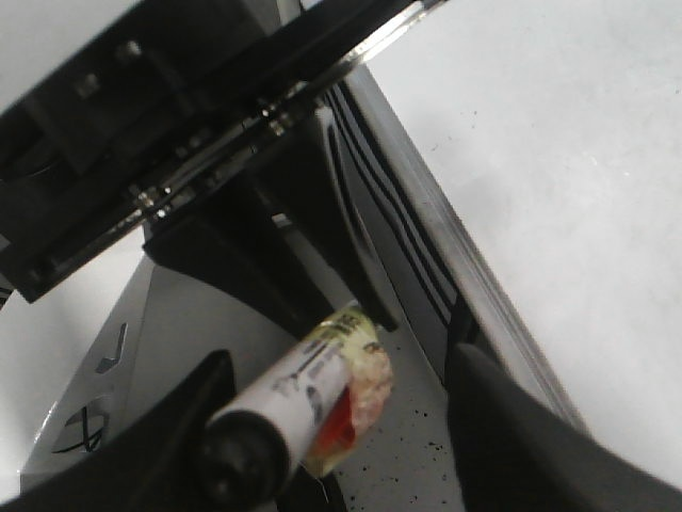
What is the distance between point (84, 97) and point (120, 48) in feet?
0.053

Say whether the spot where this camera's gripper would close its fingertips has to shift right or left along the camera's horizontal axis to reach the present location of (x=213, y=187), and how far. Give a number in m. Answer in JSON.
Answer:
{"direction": "left", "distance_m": 0.040}

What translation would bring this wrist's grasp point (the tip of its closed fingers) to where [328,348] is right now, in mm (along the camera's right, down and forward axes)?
(-5, -7, 10)

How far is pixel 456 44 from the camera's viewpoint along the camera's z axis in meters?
0.314

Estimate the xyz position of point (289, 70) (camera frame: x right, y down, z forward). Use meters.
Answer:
(-0.014, -0.044, 0.133)

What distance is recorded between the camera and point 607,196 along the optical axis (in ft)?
0.762

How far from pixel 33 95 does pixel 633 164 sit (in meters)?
0.222

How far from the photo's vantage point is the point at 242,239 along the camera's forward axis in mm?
165

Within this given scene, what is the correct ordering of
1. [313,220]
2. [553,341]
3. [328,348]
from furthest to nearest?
1. [553,341]
2. [313,220]
3. [328,348]

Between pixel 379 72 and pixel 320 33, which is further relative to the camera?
pixel 379 72

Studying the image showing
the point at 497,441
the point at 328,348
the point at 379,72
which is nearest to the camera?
the point at 497,441

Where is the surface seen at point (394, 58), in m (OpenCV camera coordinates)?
(0.033, -0.126, 0.355)

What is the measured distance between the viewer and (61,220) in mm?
148

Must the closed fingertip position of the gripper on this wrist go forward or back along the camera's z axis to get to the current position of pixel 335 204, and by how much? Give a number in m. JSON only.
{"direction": "forward", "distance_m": 0.036}

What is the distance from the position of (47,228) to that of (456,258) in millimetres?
199

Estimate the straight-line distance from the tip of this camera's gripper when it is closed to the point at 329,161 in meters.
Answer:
0.064

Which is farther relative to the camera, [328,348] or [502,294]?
[502,294]

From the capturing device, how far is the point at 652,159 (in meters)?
0.220

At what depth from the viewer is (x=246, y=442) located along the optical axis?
0.282 feet

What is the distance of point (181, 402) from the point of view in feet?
0.286

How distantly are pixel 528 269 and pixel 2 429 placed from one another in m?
0.445

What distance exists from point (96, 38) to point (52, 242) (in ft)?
0.200

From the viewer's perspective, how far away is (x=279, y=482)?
8.8 centimetres

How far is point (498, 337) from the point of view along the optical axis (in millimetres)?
258

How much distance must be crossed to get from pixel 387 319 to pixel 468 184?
0.147 meters

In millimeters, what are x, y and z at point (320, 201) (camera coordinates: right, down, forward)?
(-7, -13, 151)

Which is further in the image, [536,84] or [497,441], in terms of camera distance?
[536,84]
